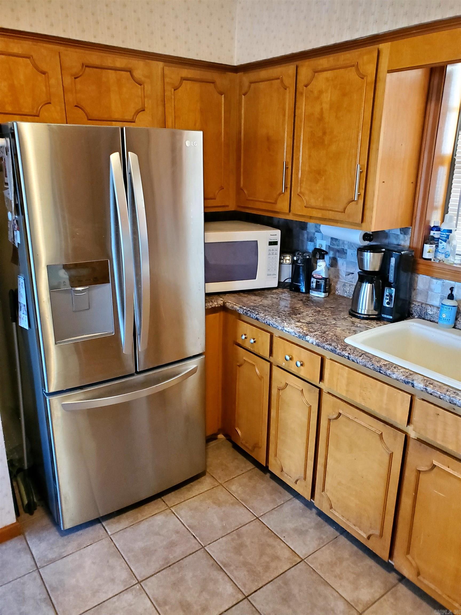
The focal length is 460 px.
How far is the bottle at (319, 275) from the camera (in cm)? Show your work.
Opposite edges: (321, 249), (318, 296)
Physical size ≈ 26.7 cm
Apparent size = √((321 − 318)² + (296 − 249)²) = 47 px
Depth = focal length × physical size ÷ apparent size = 460 × 26.7 ÷ 47 = 261.3 cm
